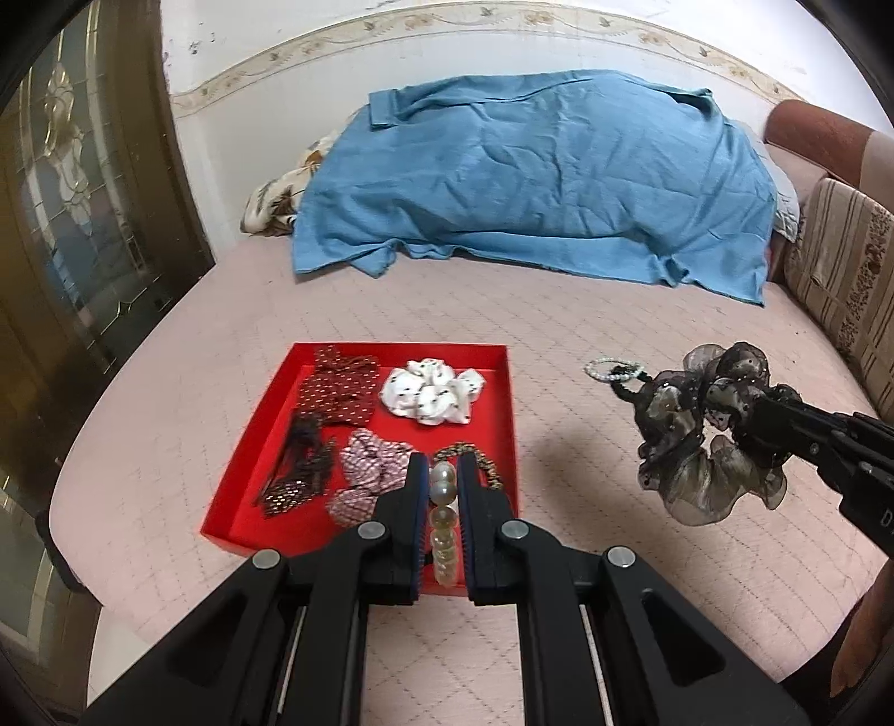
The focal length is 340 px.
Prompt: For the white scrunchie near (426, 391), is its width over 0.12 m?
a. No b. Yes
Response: a

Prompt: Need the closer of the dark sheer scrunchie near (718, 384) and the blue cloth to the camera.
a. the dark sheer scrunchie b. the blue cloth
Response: a

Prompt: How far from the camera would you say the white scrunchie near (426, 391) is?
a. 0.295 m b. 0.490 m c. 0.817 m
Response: a

